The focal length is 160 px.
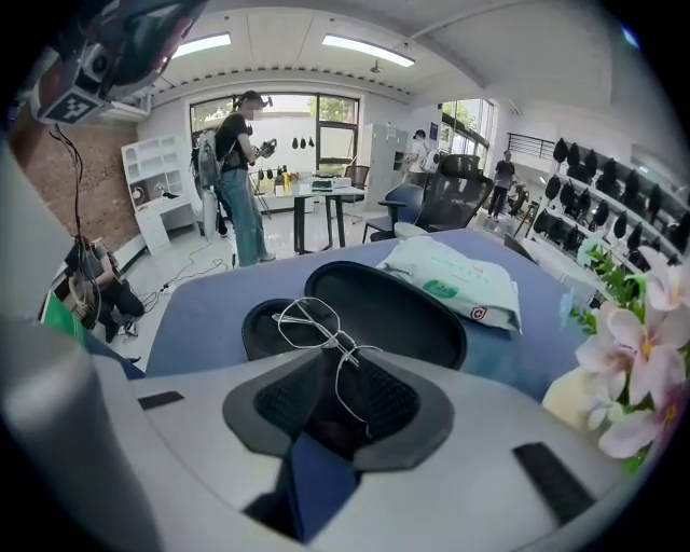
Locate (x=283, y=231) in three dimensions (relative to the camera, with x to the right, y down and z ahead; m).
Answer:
(-0.997, -0.693, 2.657)

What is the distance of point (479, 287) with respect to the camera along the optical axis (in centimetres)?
16.1

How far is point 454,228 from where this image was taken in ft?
2.49

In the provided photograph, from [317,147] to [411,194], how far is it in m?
2.97

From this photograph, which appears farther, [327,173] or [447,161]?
[327,173]

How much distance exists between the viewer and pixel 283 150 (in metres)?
3.06

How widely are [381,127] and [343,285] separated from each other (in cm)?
397.8

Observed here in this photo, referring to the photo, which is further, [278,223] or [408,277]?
[278,223]

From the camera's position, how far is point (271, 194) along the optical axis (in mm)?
3263

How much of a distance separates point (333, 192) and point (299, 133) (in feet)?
10.46

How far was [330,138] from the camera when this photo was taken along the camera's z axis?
3.23 m

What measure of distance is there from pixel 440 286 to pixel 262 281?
235 millimetres

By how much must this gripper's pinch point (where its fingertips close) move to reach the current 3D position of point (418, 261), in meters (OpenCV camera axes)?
(0.108, -0.066, 0.094)

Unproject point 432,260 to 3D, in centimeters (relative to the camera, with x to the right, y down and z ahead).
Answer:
(12.1, -1.5, 20.0)

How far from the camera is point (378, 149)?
2948 mm

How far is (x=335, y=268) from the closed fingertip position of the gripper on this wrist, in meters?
0.11

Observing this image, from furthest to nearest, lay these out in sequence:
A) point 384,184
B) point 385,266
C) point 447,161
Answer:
point 384,184, point 447,161, point 385,266

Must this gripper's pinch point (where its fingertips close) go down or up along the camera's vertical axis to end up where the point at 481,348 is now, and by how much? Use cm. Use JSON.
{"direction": "down", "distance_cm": 3.4}

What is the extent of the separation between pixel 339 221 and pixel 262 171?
2.88 m

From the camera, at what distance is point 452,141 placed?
12.270 feet

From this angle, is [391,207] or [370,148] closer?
[391,207]

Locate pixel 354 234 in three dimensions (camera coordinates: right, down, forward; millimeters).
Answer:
(203, -594, 2551)

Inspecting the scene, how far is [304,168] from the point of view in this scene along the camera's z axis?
3.45m

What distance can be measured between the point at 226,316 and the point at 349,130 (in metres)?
4.64

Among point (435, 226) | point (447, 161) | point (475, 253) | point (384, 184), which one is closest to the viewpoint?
point (475, 253)

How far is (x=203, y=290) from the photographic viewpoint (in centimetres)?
20.1

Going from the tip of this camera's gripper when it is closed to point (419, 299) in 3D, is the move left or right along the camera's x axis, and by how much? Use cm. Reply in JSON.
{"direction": "right", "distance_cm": 9.3}
